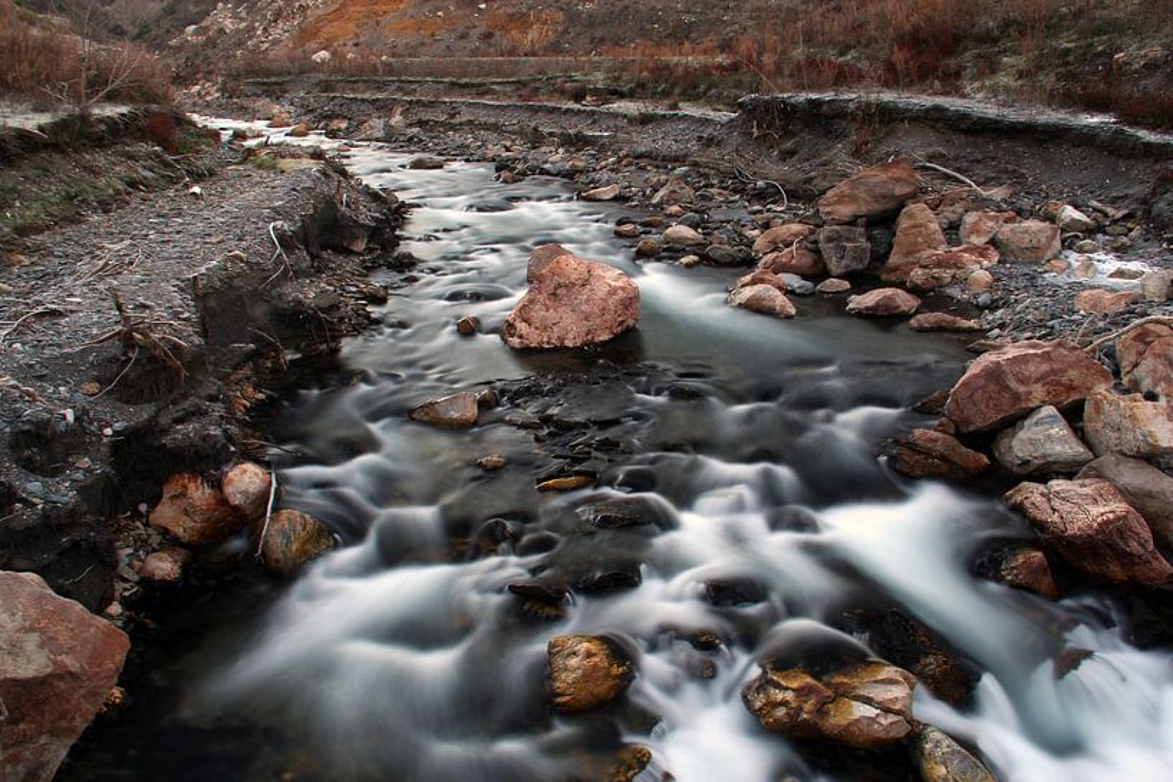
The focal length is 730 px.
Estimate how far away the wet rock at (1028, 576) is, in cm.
410.9
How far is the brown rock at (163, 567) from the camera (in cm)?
411.7
